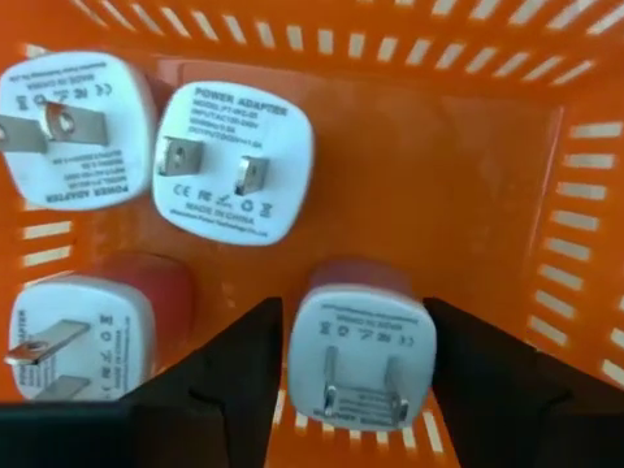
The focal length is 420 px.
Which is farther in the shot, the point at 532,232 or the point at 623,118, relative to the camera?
the point at 532,232

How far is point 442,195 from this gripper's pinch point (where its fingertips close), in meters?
0.039

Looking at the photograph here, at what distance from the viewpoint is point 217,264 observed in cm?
11.8

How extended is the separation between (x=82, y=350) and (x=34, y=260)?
2.9 centimetres

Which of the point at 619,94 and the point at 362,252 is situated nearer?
the point at 619,94

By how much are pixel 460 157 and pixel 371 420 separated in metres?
0.068

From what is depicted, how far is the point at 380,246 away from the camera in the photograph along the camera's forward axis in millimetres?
115

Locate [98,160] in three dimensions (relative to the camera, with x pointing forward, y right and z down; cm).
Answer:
(7.6, -3.9, -1.3)

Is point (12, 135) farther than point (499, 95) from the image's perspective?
No

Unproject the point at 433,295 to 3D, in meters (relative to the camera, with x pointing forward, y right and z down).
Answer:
(0.117, 0.034, 0.017)

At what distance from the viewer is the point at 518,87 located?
100 mm

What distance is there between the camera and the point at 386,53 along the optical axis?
3.69 inches

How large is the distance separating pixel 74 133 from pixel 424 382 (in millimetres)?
79

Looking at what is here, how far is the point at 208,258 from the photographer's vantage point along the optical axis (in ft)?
0.384

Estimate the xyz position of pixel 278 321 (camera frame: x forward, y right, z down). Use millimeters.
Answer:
(94, -7, 20)

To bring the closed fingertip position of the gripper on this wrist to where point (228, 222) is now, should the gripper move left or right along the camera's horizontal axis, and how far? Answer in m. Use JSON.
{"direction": "left", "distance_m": 0.026}

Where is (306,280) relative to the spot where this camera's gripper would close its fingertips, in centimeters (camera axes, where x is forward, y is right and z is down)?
(0.8, -1.2, -0.7)

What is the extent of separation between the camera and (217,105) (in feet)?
0.243

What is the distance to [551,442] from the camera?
0.057 metres

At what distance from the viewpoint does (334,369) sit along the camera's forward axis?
83 millimetres

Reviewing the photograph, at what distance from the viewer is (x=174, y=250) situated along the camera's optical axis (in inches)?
4.59

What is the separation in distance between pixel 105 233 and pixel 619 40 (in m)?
0.124

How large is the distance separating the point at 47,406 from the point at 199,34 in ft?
0.278

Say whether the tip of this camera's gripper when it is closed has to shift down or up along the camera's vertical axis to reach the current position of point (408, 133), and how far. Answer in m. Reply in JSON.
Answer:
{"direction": "up", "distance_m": 0.046}
